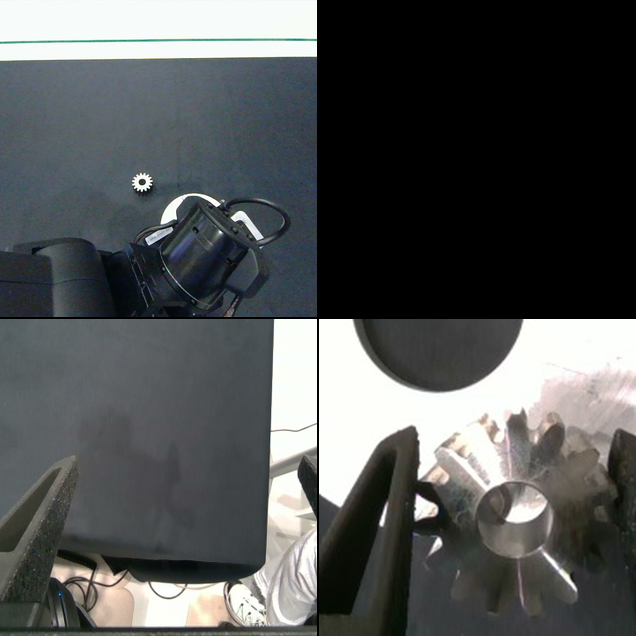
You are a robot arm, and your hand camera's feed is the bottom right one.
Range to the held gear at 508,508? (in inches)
4.5 inches.
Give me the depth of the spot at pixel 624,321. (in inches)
5.9 inches.
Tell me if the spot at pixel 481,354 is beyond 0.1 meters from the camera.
Yes.
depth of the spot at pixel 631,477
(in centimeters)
10.6 centimeters.
